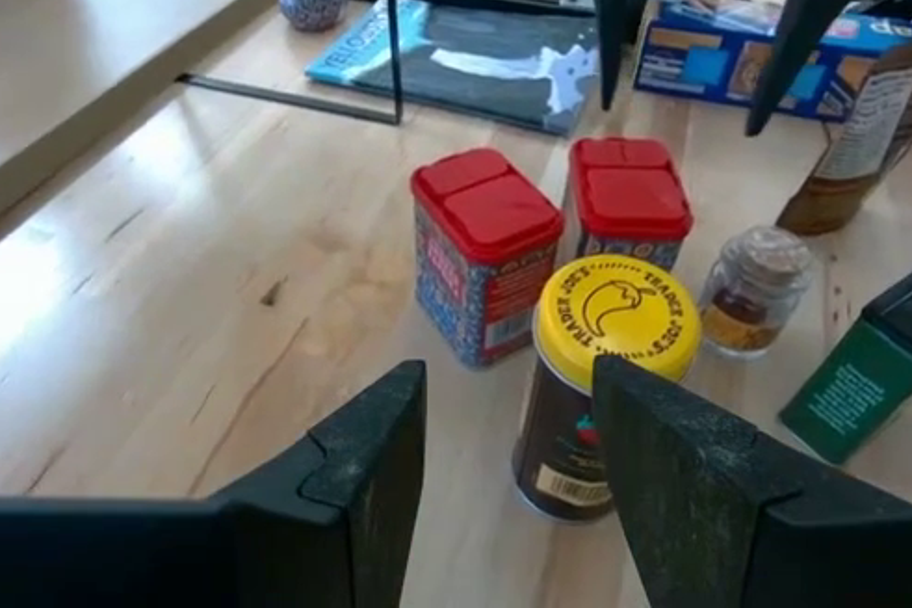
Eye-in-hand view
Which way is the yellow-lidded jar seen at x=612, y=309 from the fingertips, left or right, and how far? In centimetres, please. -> 3.9 cm to the right.
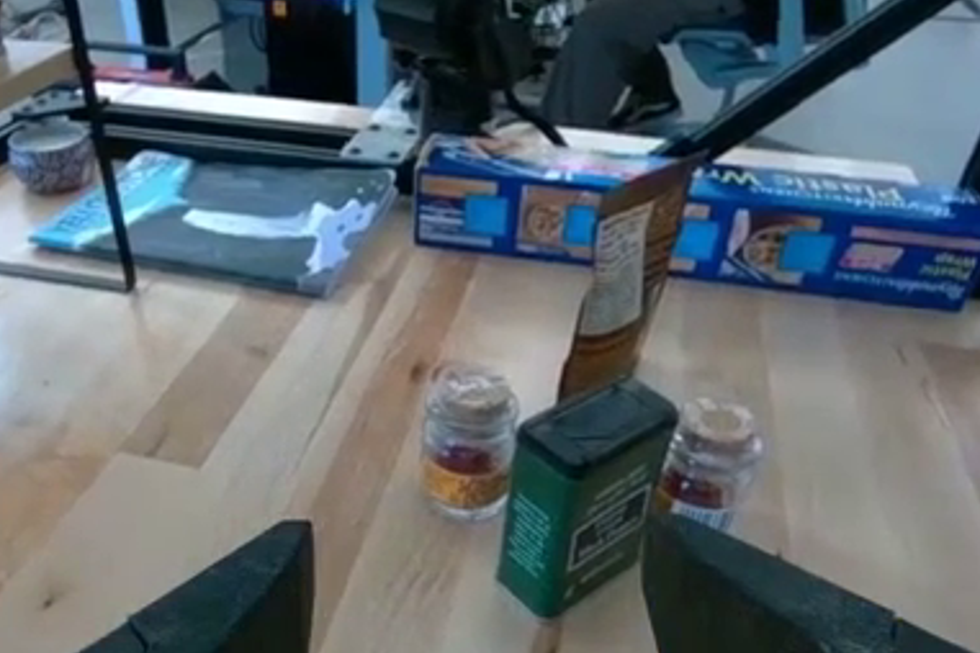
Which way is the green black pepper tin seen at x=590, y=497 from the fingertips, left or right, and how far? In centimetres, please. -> 5.8 cm to the right.
